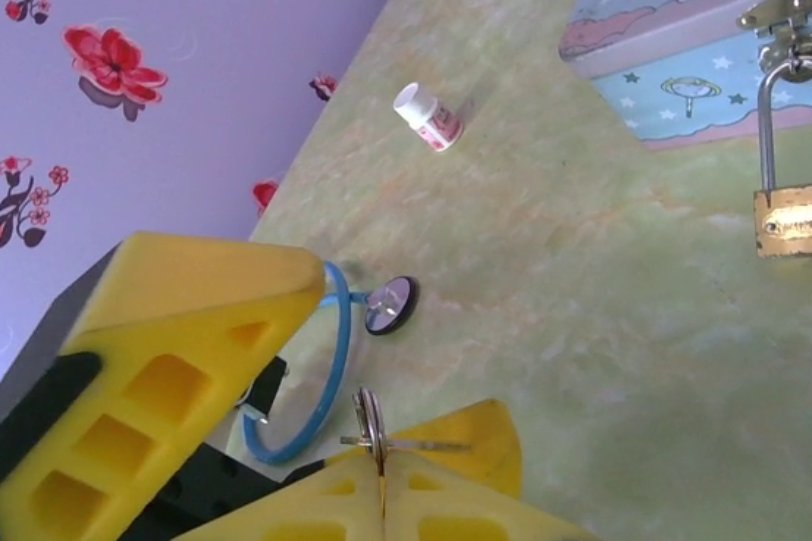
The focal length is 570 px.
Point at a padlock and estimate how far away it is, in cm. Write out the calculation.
Location: (796, 218)
Opposite edges: (795, 55), (795, 255)
Size in pixels = 255 - 55 = 200 px
Physical size ≈ 7.3 cm
Depth = focal length × physical size / size in pixels = 570 × 7.3 / 200 = 20.8 cm
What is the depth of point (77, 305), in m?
0.093
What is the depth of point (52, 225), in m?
0.642
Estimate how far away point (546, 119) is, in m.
0.372
